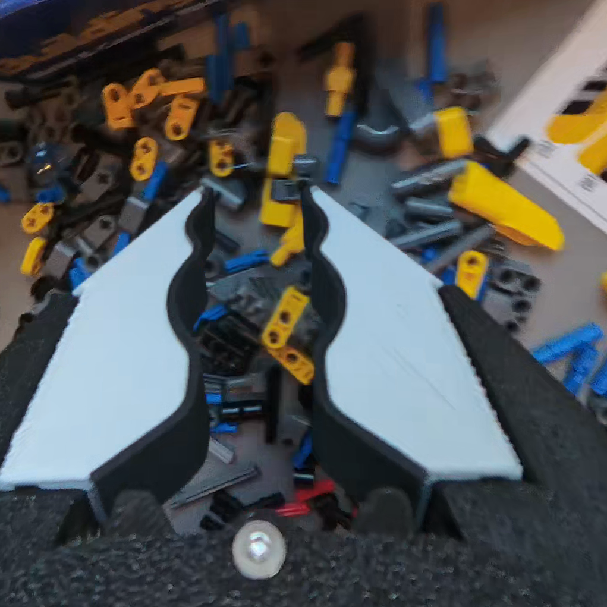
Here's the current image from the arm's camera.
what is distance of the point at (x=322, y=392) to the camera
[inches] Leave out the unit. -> 3.0
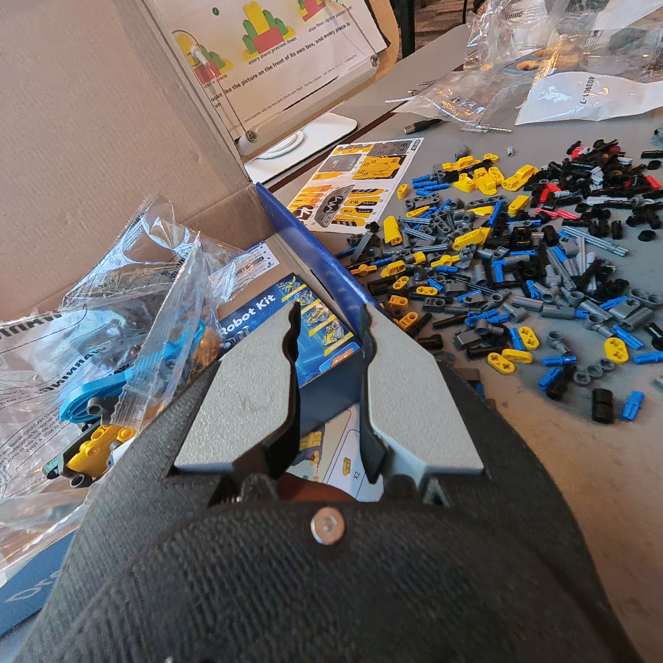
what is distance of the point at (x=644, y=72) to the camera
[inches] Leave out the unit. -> 10.8
